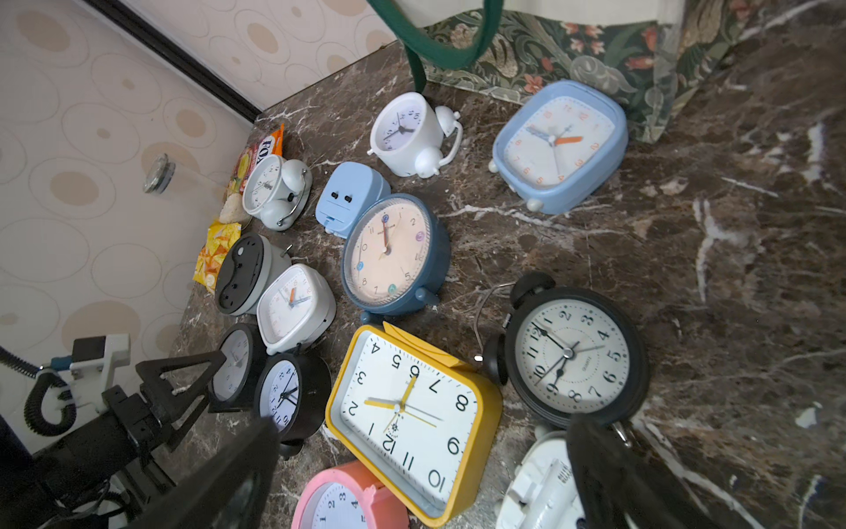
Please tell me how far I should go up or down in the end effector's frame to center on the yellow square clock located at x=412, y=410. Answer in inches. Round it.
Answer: 5 down
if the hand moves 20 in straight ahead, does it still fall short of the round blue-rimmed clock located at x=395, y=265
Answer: no
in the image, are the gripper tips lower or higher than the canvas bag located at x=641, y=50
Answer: lower
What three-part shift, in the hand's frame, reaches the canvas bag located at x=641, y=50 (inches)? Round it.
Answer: 6 right, then 5 up, then 7 forward
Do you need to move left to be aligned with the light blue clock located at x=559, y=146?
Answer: no
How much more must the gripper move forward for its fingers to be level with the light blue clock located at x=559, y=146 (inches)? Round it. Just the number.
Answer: 8
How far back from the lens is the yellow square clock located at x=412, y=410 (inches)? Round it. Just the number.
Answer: 10
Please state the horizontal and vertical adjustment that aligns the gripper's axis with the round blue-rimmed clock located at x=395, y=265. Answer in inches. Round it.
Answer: 1 left, then 2 down
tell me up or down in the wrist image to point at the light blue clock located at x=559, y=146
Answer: up
